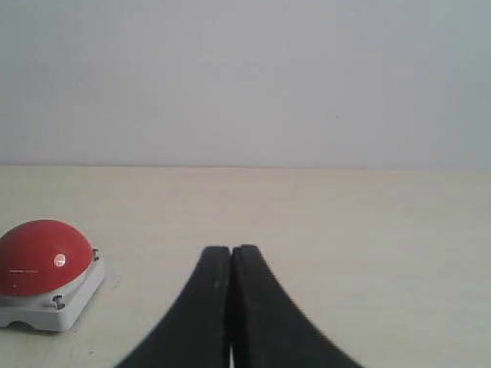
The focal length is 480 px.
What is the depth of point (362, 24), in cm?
62.9
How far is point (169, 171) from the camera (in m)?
0.710
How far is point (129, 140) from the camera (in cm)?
71.7
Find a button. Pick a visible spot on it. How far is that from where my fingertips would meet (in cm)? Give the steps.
Where the fingertips would meet: pixel (232, 282), depth ≈ 12.0 cm
Button: pixel (39, 269), depth ≈ 40.2 cm
Forward = object depth - fingertip depth = 40.2 - 12.0 = 28.2 cm
Right of the fingertips ≈ -15.8 cm
Down from the fingertips ≈ 6.8 cm
Total distance = √(forward² + right² + down²) = √(28.2² + (-15.8)² + 6.8²) = 33.0 cm
